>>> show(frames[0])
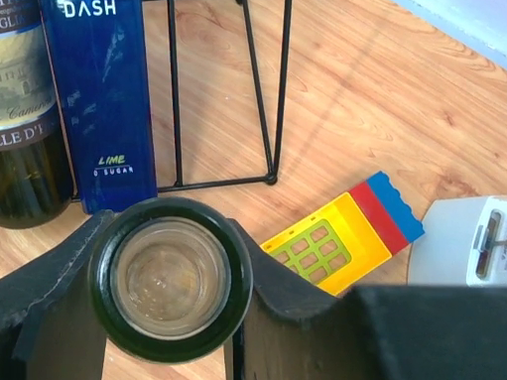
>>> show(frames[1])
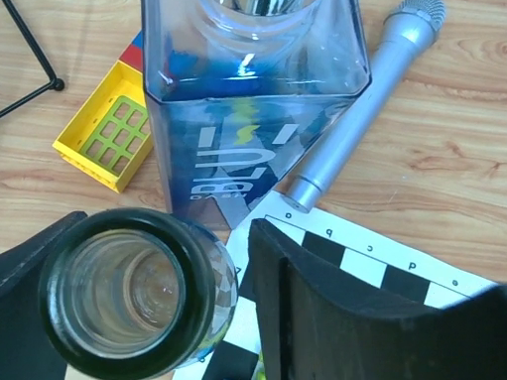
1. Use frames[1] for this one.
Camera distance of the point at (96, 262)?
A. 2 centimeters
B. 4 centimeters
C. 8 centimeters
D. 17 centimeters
C
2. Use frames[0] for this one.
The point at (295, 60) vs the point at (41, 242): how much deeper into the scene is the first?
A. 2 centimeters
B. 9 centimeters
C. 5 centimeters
B
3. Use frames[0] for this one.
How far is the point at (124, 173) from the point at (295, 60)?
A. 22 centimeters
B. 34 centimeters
A
